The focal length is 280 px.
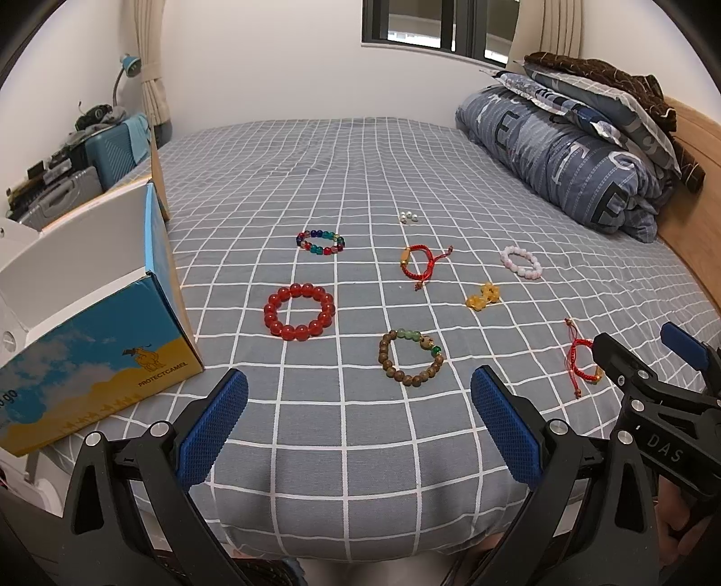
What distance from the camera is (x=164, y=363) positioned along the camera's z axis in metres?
0.183

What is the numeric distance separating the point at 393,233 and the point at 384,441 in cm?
30.1

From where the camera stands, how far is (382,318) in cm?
27.3

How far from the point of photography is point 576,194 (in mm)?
503

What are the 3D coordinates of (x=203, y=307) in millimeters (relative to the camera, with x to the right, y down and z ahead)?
(-172, 13, 274)

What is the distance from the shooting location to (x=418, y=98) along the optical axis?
99.6 centimetres

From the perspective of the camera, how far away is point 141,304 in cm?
14.5

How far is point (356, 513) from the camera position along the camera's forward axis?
13.9cm

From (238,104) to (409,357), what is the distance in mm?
1326

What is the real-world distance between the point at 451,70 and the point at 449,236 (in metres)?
1.071

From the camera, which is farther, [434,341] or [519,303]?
[519,303]

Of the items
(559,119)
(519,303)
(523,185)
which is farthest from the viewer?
(523,185)

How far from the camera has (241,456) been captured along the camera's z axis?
6.34 inches

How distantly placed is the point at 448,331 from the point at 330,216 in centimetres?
28.0

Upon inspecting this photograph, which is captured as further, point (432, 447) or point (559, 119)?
point (559, 119)

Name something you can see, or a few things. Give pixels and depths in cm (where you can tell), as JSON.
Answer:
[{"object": "brown wooden bead bracelet", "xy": [411, 355]}, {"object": "red bead bracelet", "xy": [298, 317]}, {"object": "red cord bracelet", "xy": [417, 263]}, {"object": "multicolour bead bracelet", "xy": [321, 242]}, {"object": "grey checked bed sheet", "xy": [343, 180], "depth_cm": 60.1}]

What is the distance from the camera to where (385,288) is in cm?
30.5

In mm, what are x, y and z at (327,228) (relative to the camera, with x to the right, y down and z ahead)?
(-47, -102, 407)
